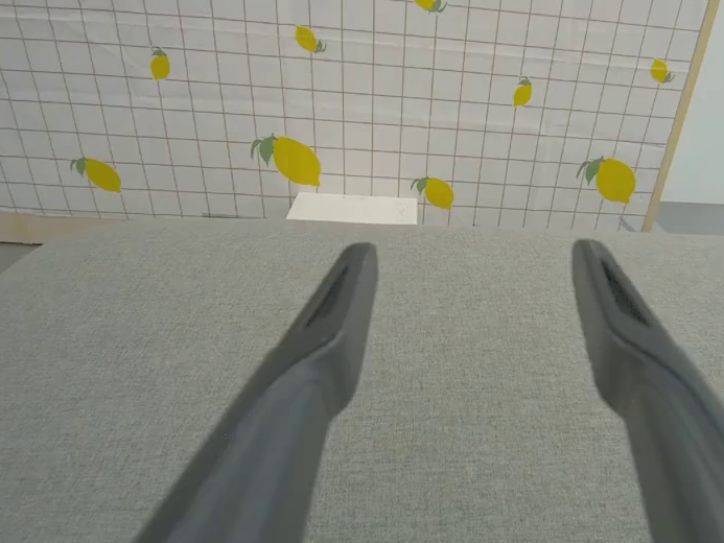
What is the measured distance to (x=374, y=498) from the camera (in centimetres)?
23.0

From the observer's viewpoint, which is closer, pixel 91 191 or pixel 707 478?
pixel 707 478

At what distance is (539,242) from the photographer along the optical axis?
41.4cm

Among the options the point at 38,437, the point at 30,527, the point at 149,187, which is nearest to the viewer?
the point at 30,527

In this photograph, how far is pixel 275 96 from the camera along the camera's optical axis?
87.4cm

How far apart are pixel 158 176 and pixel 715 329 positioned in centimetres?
92.7

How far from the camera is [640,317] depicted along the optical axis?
89 millimetres

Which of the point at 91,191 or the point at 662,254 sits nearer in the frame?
the point at 662,254

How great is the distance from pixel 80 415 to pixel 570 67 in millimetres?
820

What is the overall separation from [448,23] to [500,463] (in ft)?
2.397

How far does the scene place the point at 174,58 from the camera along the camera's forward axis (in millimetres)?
854

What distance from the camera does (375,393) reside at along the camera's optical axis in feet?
0.912

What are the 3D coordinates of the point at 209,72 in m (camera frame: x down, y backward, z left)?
(-0.329, -0.862, 0.249)

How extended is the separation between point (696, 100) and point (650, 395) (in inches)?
46.17

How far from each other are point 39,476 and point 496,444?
20.5 centimetres

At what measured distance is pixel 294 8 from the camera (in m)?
0.790

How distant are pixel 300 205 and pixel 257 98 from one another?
0.196 meters

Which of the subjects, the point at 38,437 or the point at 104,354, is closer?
the point at 38,437

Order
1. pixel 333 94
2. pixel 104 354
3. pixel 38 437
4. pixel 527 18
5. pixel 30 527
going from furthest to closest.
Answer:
pixel 333 94 → pixel 527 18 → pixel 104 354 → pixel 38 437 → pixel 30 527

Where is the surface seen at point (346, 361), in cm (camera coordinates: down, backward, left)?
(1.5, -9.1, 0.2)

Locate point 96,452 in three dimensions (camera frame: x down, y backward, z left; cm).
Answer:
(8.2, -26.2, 12.0)

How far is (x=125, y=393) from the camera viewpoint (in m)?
0.292

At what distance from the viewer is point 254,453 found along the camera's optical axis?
0.071 metres
